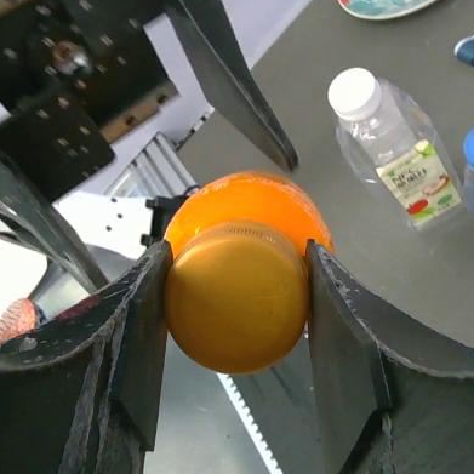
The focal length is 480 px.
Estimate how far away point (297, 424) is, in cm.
52.4
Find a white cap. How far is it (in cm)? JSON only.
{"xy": [354, 91], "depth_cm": 37.4}
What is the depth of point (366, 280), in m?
0.55
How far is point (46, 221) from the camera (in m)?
0.17
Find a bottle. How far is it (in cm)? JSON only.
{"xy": [389, 141], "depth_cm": 39.8}
